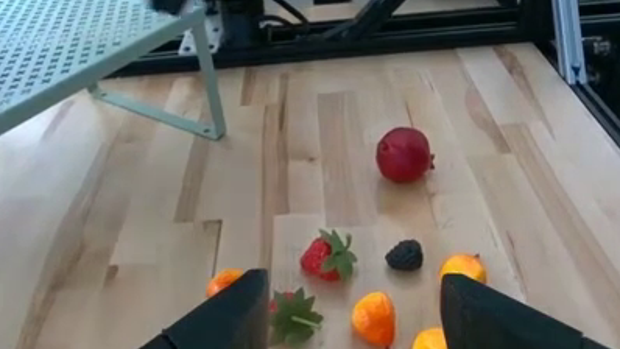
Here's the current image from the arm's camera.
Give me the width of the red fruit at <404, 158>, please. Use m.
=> 0.047
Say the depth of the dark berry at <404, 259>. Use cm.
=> 36.3
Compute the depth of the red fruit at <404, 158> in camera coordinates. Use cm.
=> 42.3
